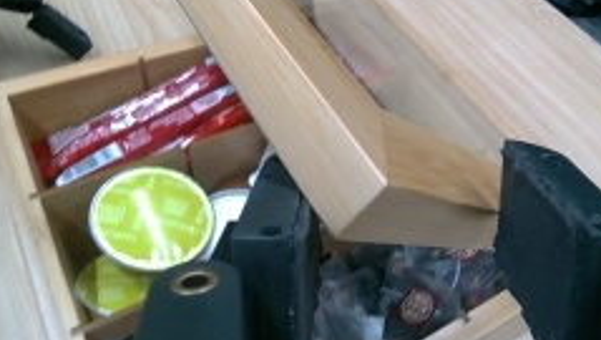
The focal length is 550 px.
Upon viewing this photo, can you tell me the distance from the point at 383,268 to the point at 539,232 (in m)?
0.191

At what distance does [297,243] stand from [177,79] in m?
0.261

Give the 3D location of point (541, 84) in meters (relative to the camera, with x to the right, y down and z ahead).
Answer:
(0.202, -0.071, 0.434)

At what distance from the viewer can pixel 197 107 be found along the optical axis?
0.308 metres

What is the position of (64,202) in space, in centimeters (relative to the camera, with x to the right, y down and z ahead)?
(-10.6, 1.4, 26.2)

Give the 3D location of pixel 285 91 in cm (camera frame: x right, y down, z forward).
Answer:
(-0.2, -1.3, 9.0)

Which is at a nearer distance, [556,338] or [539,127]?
[556,338]

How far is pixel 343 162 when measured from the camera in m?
0.083

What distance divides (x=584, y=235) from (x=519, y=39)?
448 millimetres

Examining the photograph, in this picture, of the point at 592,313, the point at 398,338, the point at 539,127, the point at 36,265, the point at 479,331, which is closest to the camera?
the point at 592,313

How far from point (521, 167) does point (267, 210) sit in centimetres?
4.2

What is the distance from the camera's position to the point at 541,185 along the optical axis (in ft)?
0.265

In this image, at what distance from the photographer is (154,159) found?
0.897 feet

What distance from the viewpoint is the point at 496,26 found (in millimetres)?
477

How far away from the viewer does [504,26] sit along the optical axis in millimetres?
478

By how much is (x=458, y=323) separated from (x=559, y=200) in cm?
16.5

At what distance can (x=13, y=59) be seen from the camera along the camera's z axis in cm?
41.1

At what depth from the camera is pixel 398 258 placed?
264 mm

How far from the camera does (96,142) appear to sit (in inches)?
11.98

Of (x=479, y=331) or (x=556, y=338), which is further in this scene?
(x=479, y=331)

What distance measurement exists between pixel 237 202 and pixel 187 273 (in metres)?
0.204

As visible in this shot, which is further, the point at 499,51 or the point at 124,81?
the point at 499,51

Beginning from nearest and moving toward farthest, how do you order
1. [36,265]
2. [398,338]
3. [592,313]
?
[592,313] → [398,338] → [36,265]
